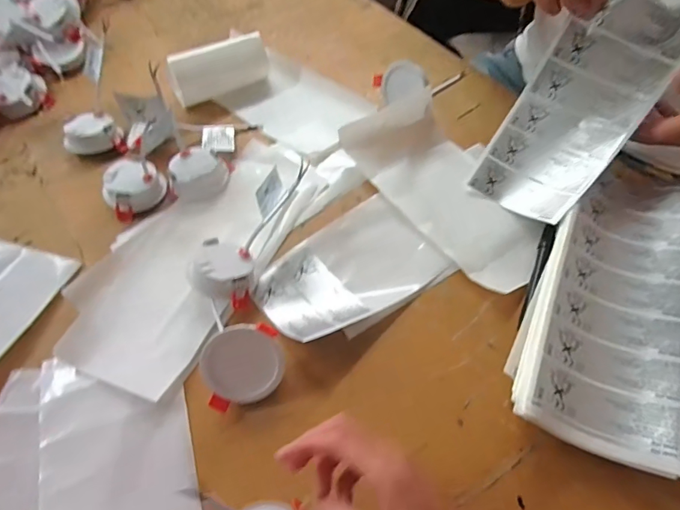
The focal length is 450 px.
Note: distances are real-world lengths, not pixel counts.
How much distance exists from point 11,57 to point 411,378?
2.449 ft

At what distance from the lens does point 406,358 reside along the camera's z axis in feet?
1.412

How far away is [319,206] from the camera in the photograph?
550 millimetres

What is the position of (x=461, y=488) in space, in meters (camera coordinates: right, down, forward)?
(0.101, 0.194, 0.364)

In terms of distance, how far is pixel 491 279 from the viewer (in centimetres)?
46.9

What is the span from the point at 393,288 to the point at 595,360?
198 mm

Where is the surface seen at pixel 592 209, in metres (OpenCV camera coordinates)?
(0.270, -0.048, 0.477)

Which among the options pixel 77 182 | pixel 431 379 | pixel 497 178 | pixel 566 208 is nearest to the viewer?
pixel 431 379

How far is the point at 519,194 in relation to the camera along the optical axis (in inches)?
20.19

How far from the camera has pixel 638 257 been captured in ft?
1.465

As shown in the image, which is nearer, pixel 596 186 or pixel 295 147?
pixel 596 186

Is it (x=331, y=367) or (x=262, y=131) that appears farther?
(x=262, y=131)

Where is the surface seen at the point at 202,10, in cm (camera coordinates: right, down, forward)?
(-23.8, -42.4, 81.0)

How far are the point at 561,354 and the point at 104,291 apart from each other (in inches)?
18.20

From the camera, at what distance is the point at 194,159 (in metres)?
0.558

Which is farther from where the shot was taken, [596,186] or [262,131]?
[262,131]

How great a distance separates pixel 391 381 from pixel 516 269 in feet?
0.599

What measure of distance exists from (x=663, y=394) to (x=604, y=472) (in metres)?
0.082

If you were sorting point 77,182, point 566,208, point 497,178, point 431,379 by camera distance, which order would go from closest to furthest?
1. point 431,379
2. point 566,208
3. point 497,178
4. point 77,182

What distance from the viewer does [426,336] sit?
44.3 centimetres

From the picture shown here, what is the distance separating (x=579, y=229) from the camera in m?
0.460

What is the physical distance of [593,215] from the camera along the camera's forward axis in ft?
1.555

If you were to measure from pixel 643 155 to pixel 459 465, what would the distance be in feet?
1.981
